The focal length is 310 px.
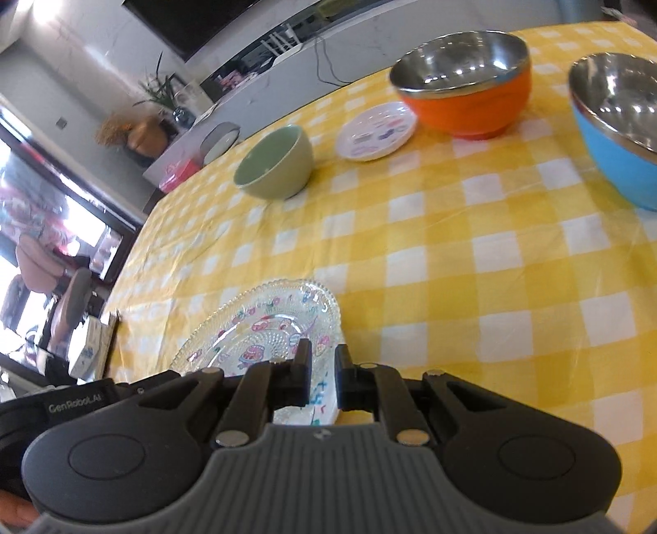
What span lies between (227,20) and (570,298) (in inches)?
80.00

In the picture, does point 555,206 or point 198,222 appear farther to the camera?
point 198,222

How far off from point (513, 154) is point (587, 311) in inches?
5.63

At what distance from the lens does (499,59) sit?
0.19 metres

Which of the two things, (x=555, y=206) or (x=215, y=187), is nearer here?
(x=555, y=206)

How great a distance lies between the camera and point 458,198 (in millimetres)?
216

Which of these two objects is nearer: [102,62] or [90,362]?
[90,362]

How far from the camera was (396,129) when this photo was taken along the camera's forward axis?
298 millimetres

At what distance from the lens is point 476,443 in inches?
2.00

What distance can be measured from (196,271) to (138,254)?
35.0 centimetres

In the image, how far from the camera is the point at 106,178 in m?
2.15

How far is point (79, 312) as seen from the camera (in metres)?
1.31

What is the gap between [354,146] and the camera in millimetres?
325

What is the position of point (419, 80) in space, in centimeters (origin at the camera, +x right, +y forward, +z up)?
(9.0, 23.7, 18.5)

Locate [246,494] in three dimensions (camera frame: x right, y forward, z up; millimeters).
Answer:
(-13, 40, -36)

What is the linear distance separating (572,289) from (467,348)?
0.08 metres

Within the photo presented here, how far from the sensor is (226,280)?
0.34 metres

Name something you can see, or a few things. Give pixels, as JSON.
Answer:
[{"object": "glass plate", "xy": [263, 324]}, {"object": "green bowl", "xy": [275, 162]}, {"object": "white plate", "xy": [304, 413]}]
